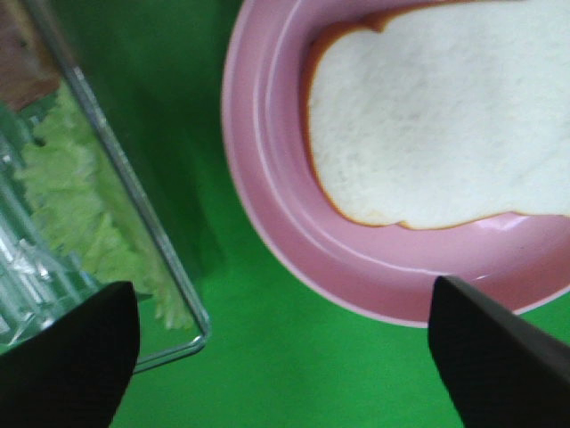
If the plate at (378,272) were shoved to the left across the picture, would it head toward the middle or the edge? the middle
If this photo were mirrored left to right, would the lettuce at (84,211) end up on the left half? no
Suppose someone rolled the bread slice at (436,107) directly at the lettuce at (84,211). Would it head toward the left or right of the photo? left
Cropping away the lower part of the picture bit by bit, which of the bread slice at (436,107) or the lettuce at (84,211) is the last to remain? the bread slice
